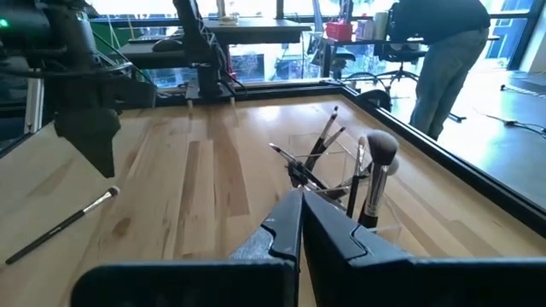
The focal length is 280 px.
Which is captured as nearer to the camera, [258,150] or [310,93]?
[258,150]

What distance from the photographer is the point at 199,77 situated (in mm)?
704

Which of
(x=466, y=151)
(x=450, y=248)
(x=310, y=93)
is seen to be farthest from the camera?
(x=466, y=151)

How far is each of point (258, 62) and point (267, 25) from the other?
2382mm

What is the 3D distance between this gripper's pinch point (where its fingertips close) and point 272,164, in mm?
351

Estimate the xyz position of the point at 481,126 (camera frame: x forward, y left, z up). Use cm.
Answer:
(276.3, -204.0, 27.2)

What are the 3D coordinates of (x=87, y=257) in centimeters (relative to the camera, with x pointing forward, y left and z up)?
(29.3, 20.4, -11.0)

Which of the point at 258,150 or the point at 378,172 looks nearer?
the point at 378,172

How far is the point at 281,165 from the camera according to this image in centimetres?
45.4

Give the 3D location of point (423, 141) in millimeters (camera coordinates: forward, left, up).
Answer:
(496, -260, 21)

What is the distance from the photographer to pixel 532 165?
6.990ft

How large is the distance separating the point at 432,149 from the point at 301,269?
0.34 m

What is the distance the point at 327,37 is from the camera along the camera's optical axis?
2.58 m

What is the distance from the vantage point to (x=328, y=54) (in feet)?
8.84

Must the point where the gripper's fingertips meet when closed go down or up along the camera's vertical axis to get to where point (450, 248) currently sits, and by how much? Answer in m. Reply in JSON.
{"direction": "down", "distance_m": 0.085}

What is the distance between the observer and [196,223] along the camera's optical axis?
336mm

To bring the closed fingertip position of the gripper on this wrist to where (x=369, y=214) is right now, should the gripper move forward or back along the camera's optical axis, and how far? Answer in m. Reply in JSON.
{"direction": "forward", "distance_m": 0.128}

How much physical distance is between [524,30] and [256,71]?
407.3cm

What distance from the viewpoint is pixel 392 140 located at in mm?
224

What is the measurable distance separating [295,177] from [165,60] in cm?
101.5

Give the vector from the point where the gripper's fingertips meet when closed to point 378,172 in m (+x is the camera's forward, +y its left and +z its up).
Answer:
(0.119, -0.072, 0.003)

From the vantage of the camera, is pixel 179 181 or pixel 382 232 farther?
pixel 179 181

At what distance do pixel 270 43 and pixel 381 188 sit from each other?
1.03 m

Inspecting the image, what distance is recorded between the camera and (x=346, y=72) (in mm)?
3493

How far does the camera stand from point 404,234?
321 millimetres

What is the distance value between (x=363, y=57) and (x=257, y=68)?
52.42 inches

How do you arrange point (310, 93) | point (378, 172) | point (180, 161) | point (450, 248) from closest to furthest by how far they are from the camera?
point (378, 172)
point (450, 248)
point (180, 161)
point (310, 93)
